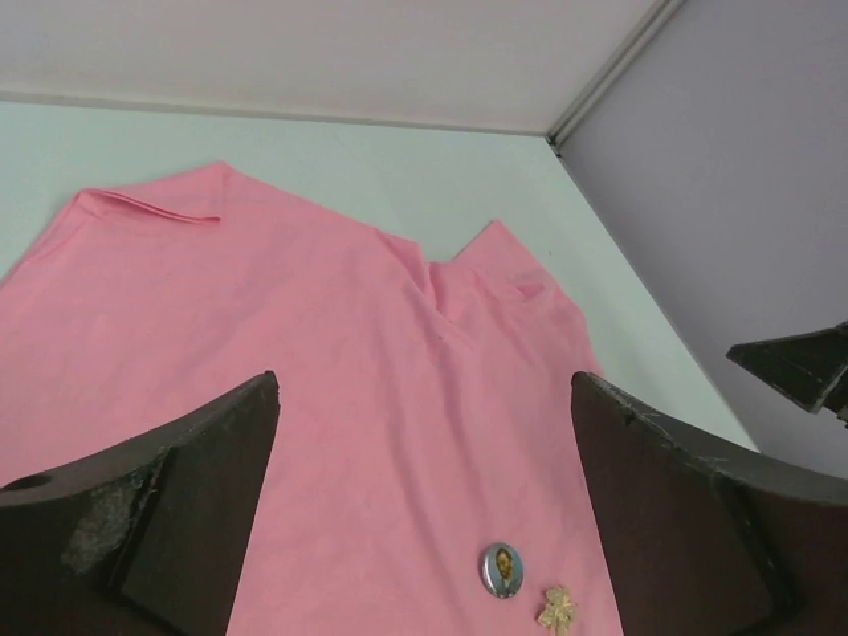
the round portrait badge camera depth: 0.451 meters
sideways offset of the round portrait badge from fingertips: Right: 0.066 meters
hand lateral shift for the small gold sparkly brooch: Right: 0.116 meters
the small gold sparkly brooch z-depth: 0.453 meters
